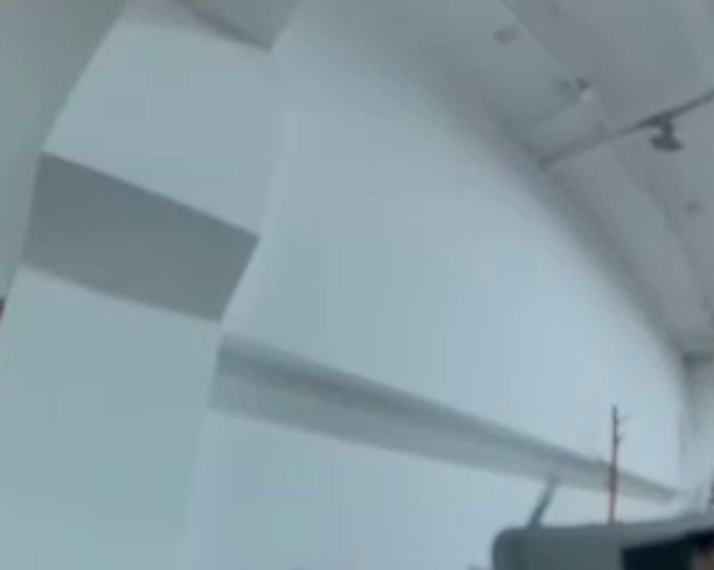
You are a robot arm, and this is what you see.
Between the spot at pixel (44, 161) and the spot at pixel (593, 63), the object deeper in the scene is the spot at pixel (593, 63).
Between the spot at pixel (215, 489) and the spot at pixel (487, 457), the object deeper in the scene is the spot at pixel (487, 457).
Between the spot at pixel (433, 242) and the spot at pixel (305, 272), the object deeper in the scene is the spot at pixel (433, 242).
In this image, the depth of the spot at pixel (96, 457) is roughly 551 millimeters.
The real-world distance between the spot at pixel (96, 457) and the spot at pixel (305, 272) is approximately 627 millimeters.
